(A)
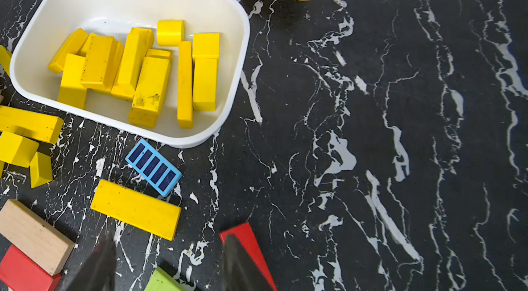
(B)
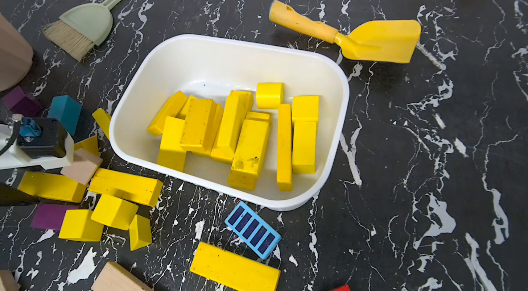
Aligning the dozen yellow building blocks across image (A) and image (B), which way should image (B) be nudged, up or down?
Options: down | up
up
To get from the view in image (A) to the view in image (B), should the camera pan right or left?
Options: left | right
left
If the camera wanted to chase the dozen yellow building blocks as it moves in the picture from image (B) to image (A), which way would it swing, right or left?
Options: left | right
left
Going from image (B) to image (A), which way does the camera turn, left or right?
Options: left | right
right
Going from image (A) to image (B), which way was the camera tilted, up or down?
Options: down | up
up
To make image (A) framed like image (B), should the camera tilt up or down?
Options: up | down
up
